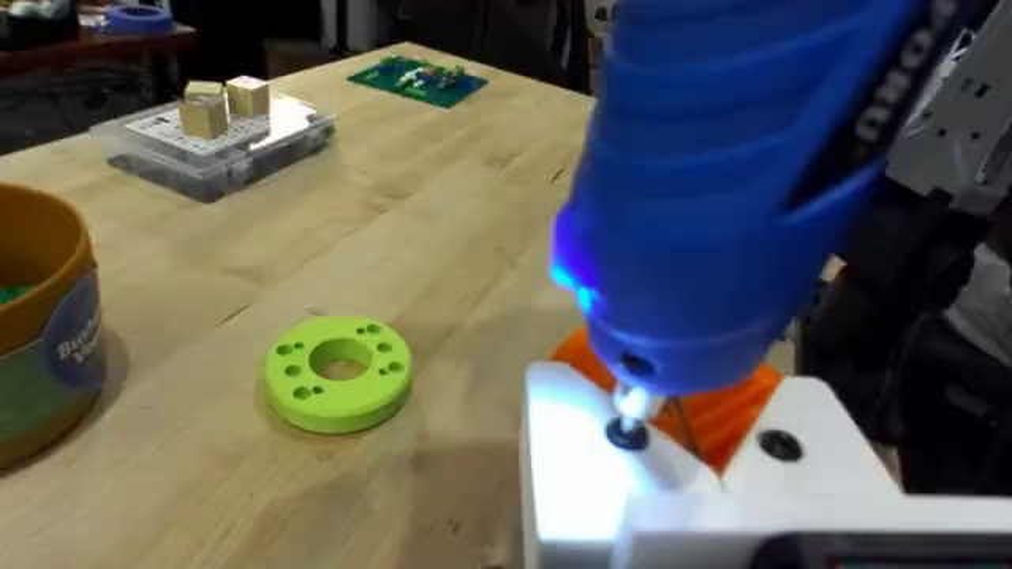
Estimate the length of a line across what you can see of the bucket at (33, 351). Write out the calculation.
True size ≈ 13.3 cm
Opposite edges: (52, 196), (52, 443)
Apparent size = 443 - 196 = 247 px
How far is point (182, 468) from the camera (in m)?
0.30
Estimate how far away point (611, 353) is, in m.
0.13
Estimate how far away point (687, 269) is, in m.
0.10
